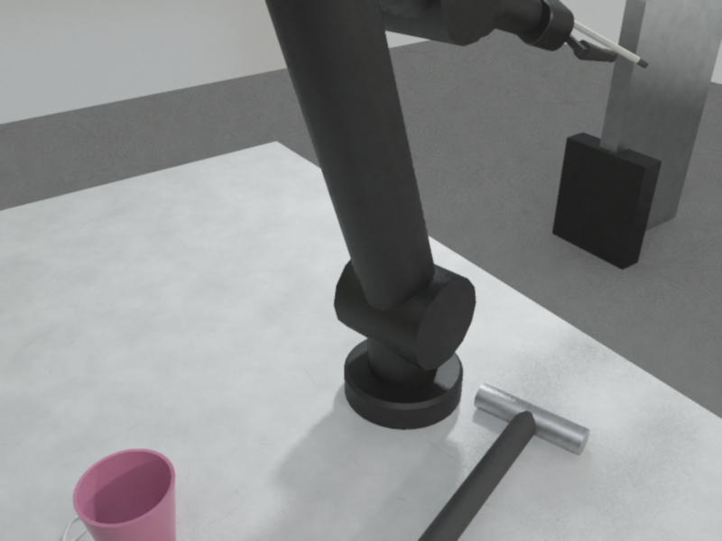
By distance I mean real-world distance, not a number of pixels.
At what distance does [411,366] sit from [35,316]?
49.1 cm

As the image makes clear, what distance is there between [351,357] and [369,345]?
42mm

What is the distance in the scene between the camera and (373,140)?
0.491 metres

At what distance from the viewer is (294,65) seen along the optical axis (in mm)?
458

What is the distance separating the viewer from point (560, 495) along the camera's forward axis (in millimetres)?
607

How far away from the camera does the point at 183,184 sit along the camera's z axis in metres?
1.172

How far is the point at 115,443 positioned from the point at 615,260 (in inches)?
93.53

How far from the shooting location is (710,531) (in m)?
0.574

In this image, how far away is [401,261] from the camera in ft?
1.894

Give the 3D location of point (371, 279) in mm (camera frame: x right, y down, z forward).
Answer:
(9, 7, 597)

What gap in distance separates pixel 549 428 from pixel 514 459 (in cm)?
4.9

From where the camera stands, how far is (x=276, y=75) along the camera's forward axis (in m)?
4.973

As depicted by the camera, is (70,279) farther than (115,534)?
Yes

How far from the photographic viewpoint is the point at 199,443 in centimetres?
66.6

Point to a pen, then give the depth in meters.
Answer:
(610, 44), 0.767 meters

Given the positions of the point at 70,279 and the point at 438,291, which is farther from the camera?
the point at 70,279

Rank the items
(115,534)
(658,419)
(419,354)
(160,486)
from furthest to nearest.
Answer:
1. (658,419)
2. (419,354)
3. (160,486)
4. (115,534)

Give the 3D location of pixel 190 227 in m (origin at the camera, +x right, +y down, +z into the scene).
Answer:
(-0.259, -0.065, 1.040)

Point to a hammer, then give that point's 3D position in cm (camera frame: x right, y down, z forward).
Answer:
(502, 456), at (12.7, 16.7, 61.4)
